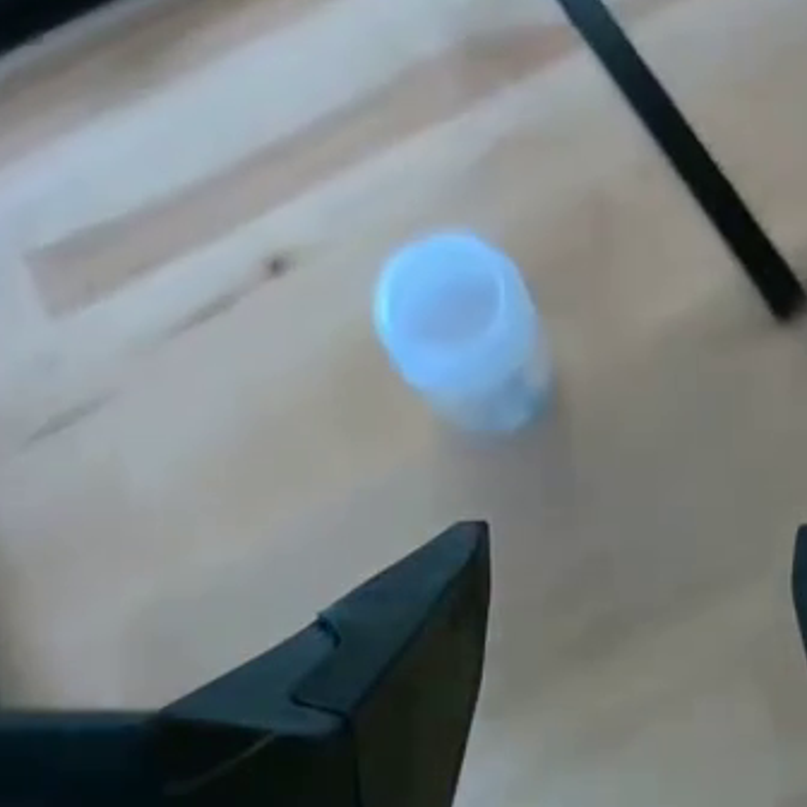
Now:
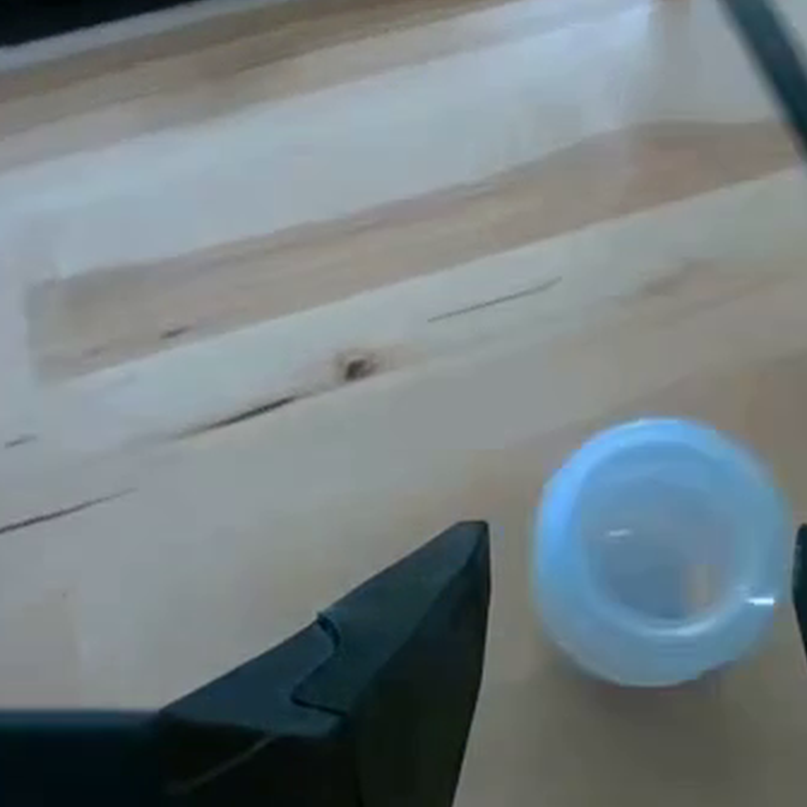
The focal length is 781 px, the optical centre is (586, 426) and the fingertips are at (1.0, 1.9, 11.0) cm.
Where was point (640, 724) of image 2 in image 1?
[511, 465]
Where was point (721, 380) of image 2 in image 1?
[537, 222]
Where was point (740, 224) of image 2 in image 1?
[544, 103]
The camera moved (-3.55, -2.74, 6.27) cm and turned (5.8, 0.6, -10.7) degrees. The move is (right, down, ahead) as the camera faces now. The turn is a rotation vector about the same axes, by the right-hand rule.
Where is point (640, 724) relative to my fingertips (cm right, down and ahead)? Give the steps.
In image 1: (511, 465)
Lens distortion: small
Without the rotation = (511, 465) rotated by (-5.8, -0.6, 10.7) degrees = (489, 529)
Parallax in y = 529 - 724 = -195 px
Pixels from centre = 529 - 426 = 103 px
Depth = (focal length × move down - pixels from centre × move ahead) / parallax = (781 × (-2.74) - 103 × 6.27) / (-195) = (-2139.94 - 645.81) / (-195) = -2785.75 / (-195) = 14.3 cm
Right of the camera = (x - centre x) × depth / focal length = (640 - 586) × 14.3 / 781 = 1.0 cm
Down from the camera = (y - centre y) × depth / focal length = (724 - 426) × 14.3 / 781 = 5.5 cm
From the fingertips = (right, down, depth) - fingertips = (1.0, 5.5, 14.3) - (1.0, 1.9, 11.0) = (0.0, 3.6, 3.3) cm
Would the fingertips close on that exact spot? no
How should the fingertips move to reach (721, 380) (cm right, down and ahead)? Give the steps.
In image 1: (537, 222)
Lens distortion: small
Without the rotation = (537, 222) rotated by (-5.8, -0.6, 10.7) degrees = (561, 298)
Parallax in x = 561 - 721 = -160 px
Pixels from centre = 561 - 586 = -25 px
Depth = (focal length × move right - pixels from centre × move ahead) / parallax = (781 × (-3.55) - (-25) × 6.27) / (-160) = (-2772.55 - (-156.75)) / (-160) = -2615.8 / (-160) = 16.3 cm
Right of the camera = (x - centre x) × depth / focal length = (721 - 586) × 16.3 / 781 = 2.8 cm
Down from the camera = (y - centre y) × depth / focal length = (380 - 426) × 16.3 / 781 = -1.0 cm
From the fingertips = (right, down, depth) - fingertips = (2.8, -1.0, 16.3) - (1.0, 1.9, 11.0) = (1.8, -2.9, 5.3) cm
Would the fingertips close on that exact spot? no
